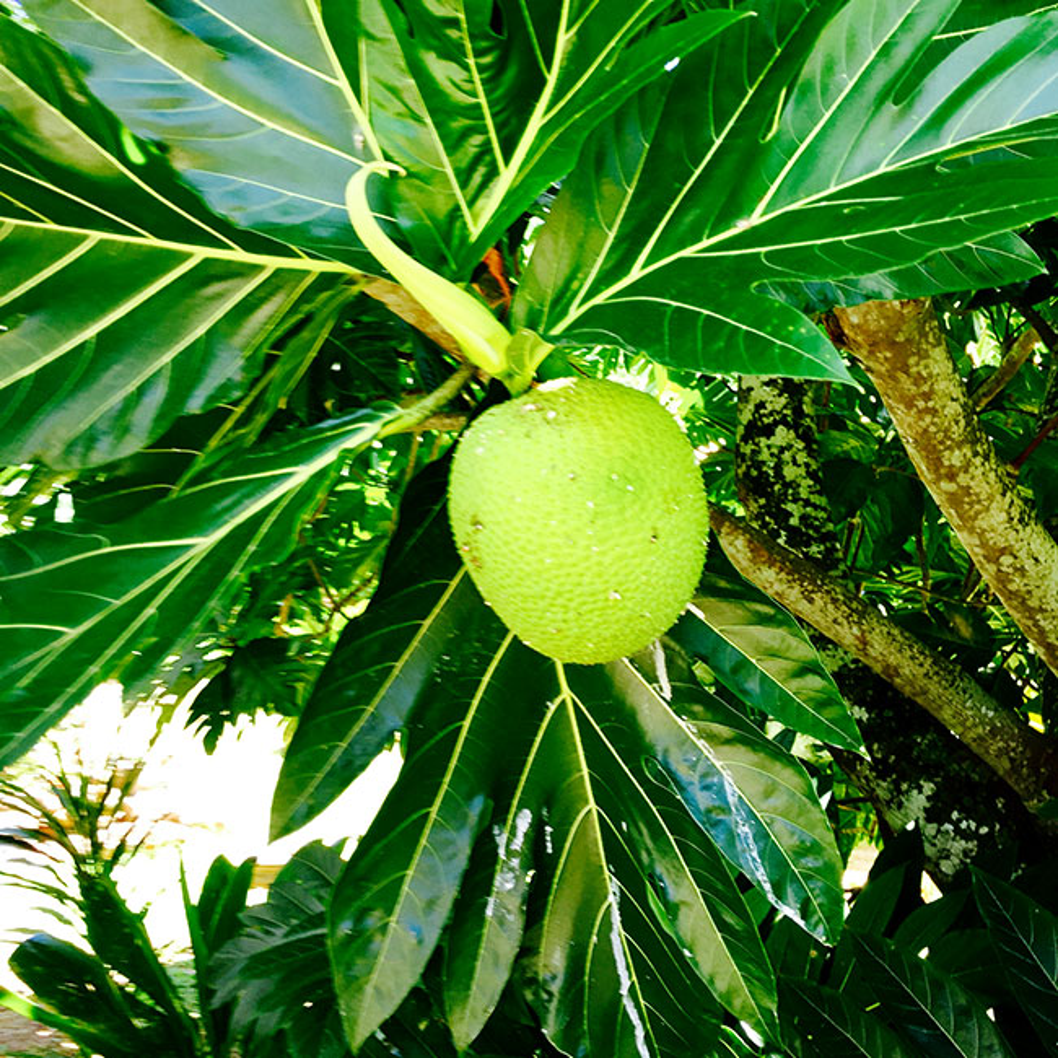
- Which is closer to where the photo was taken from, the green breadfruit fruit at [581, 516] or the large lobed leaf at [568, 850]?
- the green breadfruit fruit
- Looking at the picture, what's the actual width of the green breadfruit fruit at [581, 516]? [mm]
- about 151 millimeters
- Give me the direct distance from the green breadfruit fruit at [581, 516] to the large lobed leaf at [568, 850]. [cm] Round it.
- about 33 centimeters
